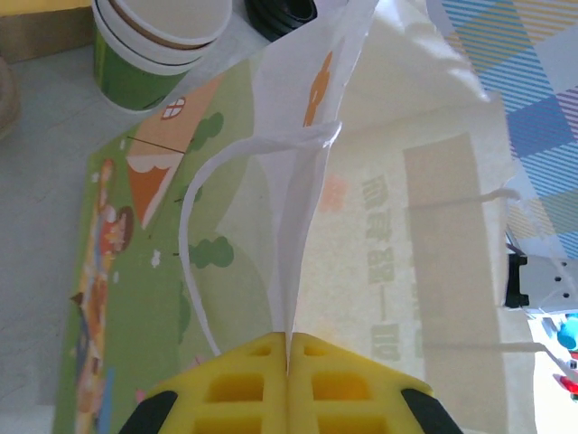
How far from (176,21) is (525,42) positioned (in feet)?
1.914

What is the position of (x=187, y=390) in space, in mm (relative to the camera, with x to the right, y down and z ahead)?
(-17, 31, 63)

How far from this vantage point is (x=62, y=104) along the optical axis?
312mm

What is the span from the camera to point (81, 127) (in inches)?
12.49

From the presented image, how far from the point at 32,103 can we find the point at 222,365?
330mm

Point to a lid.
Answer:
[281, 12]

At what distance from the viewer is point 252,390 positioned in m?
0.071

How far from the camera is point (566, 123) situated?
584mm

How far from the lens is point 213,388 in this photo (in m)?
0.068

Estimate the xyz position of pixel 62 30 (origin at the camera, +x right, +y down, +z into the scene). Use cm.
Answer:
(-18.6, -15.8, 29.5)

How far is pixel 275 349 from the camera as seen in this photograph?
3.14 inches

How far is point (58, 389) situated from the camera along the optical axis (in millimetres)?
269

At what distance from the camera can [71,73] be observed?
1.052ft

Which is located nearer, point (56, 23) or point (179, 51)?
point (179, 51)

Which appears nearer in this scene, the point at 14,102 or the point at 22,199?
the point at 14,102

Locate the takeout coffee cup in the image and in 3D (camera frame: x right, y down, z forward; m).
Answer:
(149, 54), at (-0.093, -0.113, 0.243)

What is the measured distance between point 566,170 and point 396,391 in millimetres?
747

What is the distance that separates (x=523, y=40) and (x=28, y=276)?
728 mm

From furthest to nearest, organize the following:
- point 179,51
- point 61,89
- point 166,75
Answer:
1. point 61,89
2. point 166,75
3. point 179,51
